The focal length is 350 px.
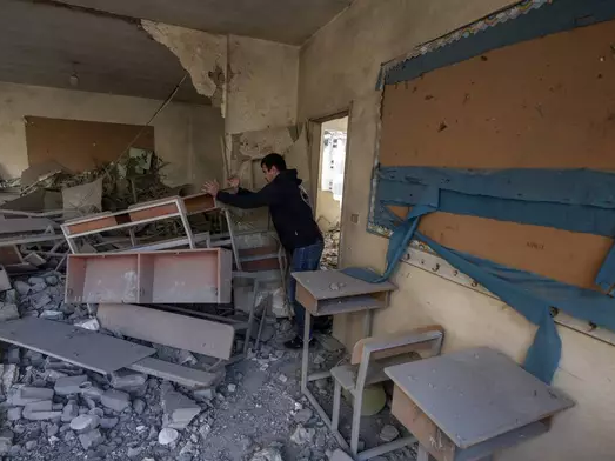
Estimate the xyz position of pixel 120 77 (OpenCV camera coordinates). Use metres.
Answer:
(-3.07, -2.52, 5.66)

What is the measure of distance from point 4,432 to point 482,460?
2484mm

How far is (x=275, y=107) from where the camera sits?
12.3 feet

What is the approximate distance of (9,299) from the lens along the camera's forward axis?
10.2 ft

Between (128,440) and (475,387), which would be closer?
(475,387)

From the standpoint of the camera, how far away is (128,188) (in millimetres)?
7006

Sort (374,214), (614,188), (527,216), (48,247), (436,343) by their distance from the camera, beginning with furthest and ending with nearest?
(48,247)
(374,214)
(436,343)
(527,216)
(614,188)

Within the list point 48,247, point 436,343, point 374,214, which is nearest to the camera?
point 436,343

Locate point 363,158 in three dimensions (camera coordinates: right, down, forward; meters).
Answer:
(0.42, -0.54, 2.63)

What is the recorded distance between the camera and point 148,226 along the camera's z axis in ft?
17.4

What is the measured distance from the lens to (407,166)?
2.13 metres

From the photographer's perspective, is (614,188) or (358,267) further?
(358,267)

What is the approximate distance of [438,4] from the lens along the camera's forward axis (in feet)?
6.28

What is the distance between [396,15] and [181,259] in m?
2.33

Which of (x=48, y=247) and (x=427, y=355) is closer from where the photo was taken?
(x=427, y=355)

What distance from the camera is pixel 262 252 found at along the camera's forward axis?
11.6ft

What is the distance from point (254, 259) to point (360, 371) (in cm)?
196

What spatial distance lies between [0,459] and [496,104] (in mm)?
2979

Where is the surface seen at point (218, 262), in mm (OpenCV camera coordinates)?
(-680, 246, 2632)

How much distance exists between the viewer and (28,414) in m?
2.00

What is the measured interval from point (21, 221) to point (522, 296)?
4.88 metres

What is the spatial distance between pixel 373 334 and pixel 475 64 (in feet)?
6.00

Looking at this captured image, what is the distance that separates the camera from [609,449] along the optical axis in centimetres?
123
